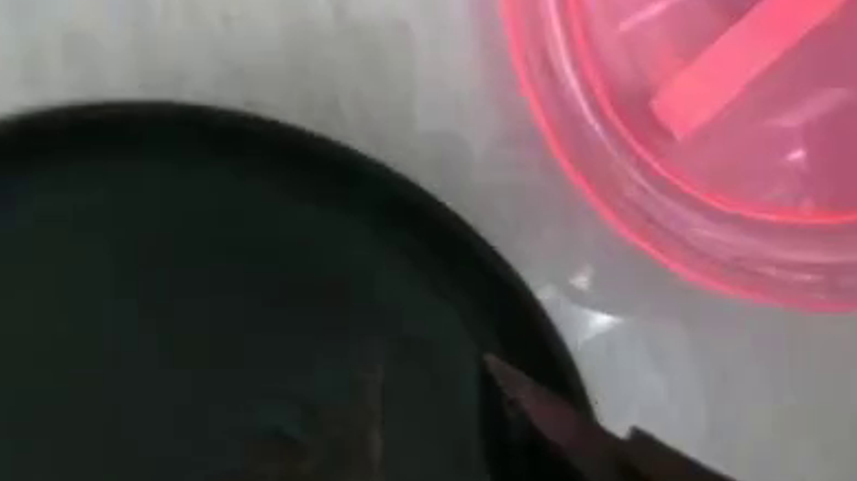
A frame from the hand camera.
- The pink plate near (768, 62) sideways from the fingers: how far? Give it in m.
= right by 0.081
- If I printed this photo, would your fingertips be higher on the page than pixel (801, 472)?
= yes
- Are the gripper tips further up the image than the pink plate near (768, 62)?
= no
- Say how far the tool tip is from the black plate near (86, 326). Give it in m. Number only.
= 0.087
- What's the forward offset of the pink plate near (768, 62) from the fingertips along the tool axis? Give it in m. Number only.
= 0.067
